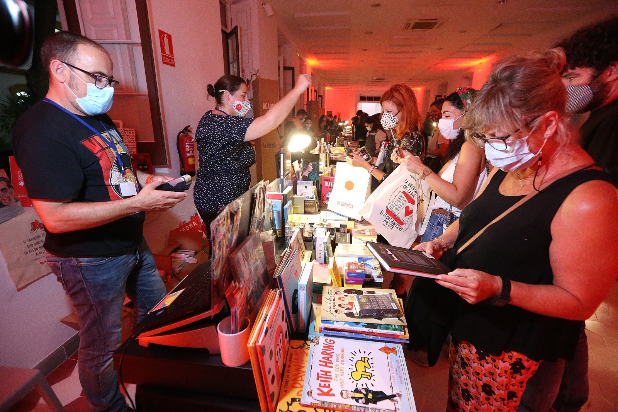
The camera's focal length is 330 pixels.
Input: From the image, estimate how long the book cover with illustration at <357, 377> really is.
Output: 24.6 centimeters, roughly.
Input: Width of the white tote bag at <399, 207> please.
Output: Around 37.2 centimeters across.
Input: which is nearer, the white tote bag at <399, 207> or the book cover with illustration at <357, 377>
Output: The book cover with illustration is closest.
